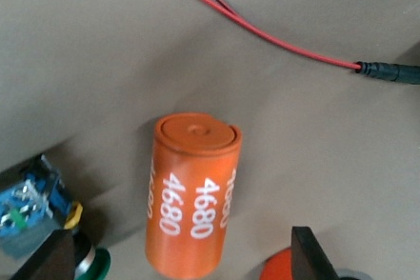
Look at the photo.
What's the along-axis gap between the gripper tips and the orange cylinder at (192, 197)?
1.3 cm
